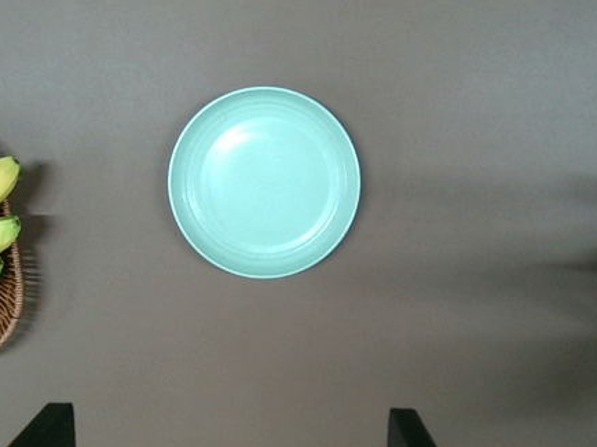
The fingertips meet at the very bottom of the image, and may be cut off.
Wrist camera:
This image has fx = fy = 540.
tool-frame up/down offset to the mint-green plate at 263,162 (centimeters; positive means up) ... +10.5
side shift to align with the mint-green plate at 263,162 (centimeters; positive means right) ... +0.7
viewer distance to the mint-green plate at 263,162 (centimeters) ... 56.6
